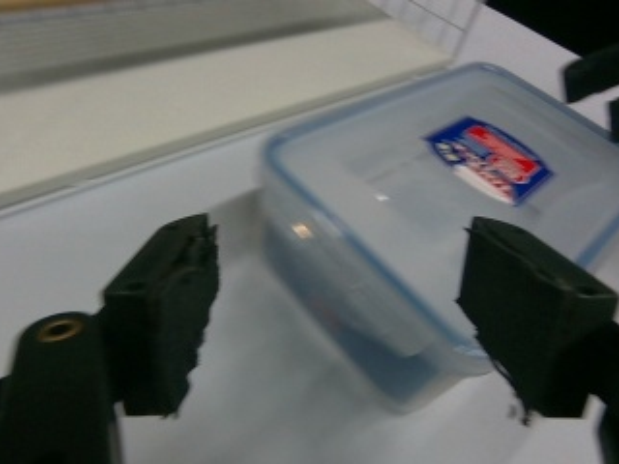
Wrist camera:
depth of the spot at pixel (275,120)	29.4 cm
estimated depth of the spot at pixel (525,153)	20.5 cm
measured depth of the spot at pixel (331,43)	36.3 cm
